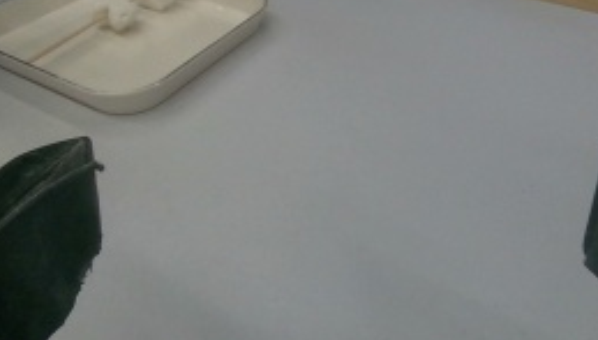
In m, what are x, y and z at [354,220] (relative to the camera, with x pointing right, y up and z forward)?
(0.024, -0.021, 0.219)

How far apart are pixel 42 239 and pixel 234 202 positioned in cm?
15.5

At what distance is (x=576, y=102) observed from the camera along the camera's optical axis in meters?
0.29

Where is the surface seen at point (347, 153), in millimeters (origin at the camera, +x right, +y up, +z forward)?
(24, 8, 249)

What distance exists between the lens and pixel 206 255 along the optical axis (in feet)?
0.67

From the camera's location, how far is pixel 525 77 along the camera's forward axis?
0.30 metres

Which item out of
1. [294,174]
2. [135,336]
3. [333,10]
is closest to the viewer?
[135,336]

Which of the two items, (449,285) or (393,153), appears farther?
(393,153)

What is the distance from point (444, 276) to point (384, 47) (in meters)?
0.17

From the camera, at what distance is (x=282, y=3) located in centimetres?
36.5

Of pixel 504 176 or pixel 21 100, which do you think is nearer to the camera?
pixel 504 176

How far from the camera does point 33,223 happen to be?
0.07m

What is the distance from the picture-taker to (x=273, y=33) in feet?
1.09

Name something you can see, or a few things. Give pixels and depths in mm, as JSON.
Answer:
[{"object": "tray", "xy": [183, 70], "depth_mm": 267}]

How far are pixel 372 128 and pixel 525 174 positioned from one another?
0.251 ft

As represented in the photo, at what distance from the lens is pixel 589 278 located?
0.660 ft

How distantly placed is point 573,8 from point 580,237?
0.880ft

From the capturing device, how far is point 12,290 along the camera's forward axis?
6.3 centimetres
